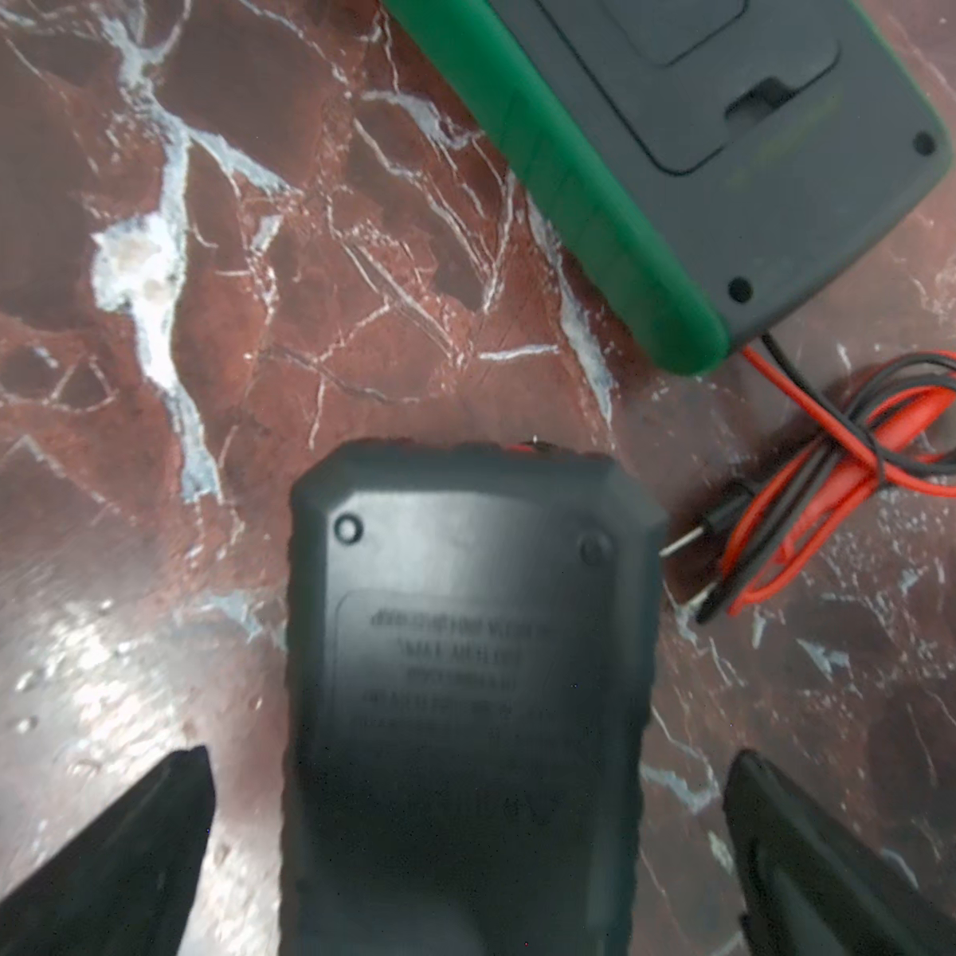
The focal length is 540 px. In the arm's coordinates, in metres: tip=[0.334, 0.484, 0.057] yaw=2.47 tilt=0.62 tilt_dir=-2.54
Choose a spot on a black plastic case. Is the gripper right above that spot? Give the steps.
Black plastic case: pixel (476, 559)
Where the gripper would land: (463, 777)
Gap right in the picture ~ -0.001 m
Gap up in the picture ~ 0.036 m
Picture right, in the arm's axes = (cos(yaw), sin(yaw)) = (cos(2.47), sin(2.47)) = (-0.783, 0.622)
Picture up, in the arm's axes = (-sin(yaw), cos(yaw)) = (-0.622, -0.783)
Move = gap right * picture right + gap up * picture up = -0.001 * (-0.783, 0.622) + 0.036 * (-0.622, -0.783) = (-0.022, -0.029) m
Target = tip + move = (0.334, 0.484) + (-0.022, -0.029) = (0.312, 0.455) m
Length of the move = sqrt((-0.022)**2 + (-0.029)**2) = 0.036 m
Lined up (within 0.02 m)? 0.036 >= 0.02, so no
